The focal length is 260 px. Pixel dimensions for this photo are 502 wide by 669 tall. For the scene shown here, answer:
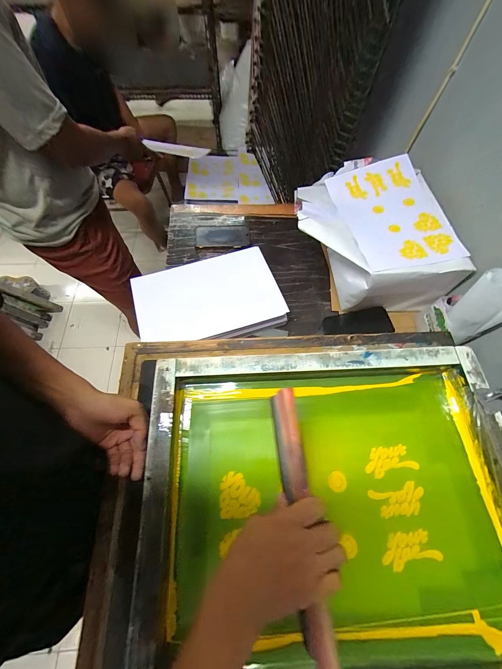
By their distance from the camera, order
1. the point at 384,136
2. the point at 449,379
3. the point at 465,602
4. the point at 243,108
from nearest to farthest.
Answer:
the point at 465,602, the point at 449,379, the point at 384,136, the point at 243,108

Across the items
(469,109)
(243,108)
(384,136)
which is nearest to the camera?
(469,109)

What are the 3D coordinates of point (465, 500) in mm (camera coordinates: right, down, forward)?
(302, 234, 368)

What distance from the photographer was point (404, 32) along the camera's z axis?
23.50 inches

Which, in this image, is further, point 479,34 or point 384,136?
point 384,136

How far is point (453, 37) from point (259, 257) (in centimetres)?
70.7

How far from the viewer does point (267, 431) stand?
40.9cm

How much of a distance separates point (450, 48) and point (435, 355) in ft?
2.697

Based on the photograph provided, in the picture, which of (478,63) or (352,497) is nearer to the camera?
(352,497)

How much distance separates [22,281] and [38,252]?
0.884m

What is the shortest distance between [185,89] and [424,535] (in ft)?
7.649

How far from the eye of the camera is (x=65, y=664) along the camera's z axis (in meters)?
0.939

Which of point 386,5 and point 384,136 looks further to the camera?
point 384,136

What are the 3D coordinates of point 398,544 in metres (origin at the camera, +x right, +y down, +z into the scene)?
(0.198, 0.282, 0.350)

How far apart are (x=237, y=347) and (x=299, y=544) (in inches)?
11.65

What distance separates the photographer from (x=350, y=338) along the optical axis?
48.1 cm

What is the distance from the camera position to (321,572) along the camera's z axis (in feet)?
0.847

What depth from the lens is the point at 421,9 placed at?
0.573m

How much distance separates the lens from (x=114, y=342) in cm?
147.3

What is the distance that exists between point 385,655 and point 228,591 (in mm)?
239

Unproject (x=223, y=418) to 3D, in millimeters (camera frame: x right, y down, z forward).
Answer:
(-44, 135, 419)

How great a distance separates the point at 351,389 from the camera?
434 mm

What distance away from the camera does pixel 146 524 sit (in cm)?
33.7
